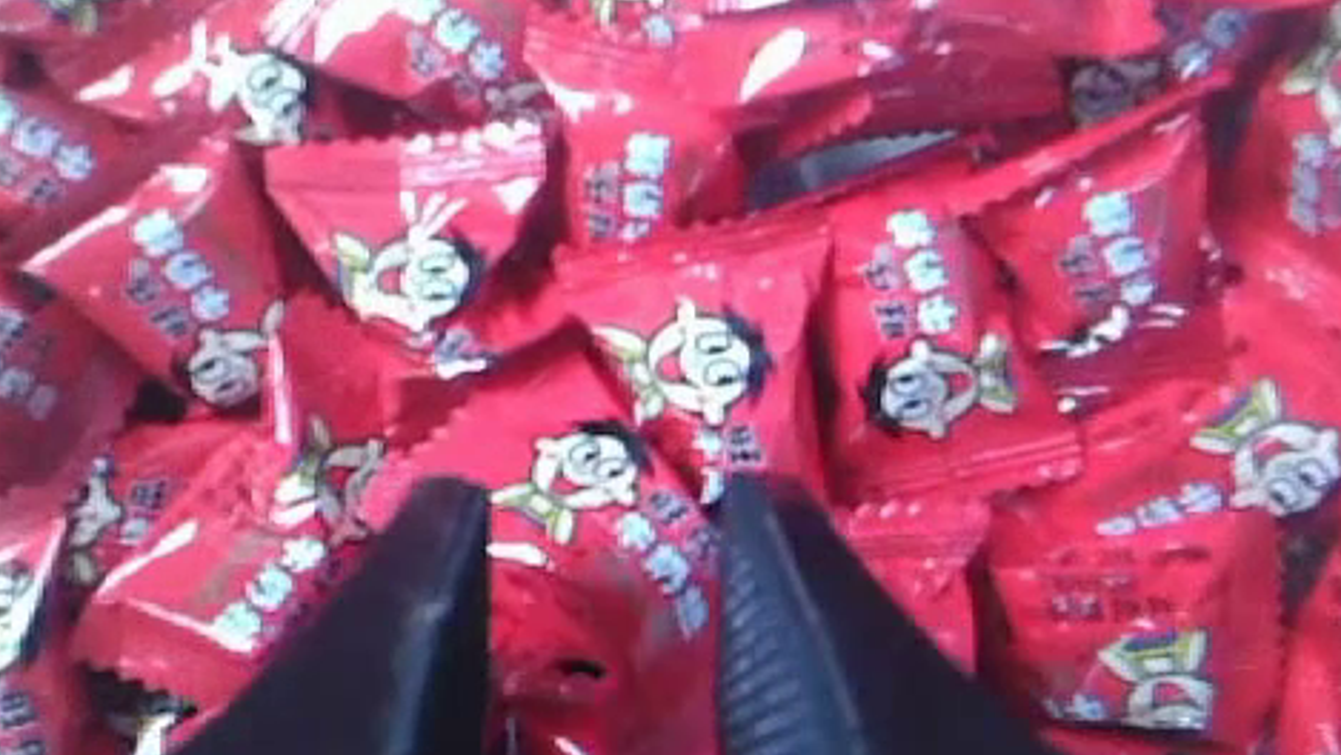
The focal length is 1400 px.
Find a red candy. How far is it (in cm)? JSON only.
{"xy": [170, 261], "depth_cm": 15.4}
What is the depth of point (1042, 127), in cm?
15.7
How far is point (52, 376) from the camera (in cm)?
15.7
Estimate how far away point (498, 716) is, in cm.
15.4
